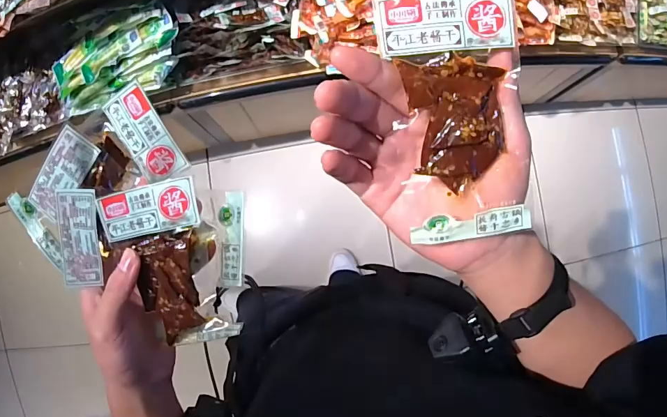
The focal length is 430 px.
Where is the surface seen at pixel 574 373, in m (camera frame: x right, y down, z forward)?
(0.189, 0.133, 0.285)

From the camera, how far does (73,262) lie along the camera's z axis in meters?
0.273

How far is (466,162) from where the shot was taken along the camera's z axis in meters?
0.224

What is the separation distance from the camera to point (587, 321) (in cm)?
28.1

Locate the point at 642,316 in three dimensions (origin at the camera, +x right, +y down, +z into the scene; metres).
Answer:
(1.305, 0.465, 1.447)

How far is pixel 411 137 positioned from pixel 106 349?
0.815 feet

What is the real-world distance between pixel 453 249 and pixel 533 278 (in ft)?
0.215

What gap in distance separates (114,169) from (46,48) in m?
0.884

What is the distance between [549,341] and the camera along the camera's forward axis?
28.4 cm

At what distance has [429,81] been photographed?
0.214 metres

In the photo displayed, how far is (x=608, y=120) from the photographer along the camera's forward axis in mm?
1525

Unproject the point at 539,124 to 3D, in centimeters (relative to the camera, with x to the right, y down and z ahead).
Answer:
(79.7, -33.5, 152.3)

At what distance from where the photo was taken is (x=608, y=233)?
58.62 inches

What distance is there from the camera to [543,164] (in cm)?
155.6

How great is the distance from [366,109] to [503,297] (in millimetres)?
160

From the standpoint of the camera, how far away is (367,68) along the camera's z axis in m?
0.210
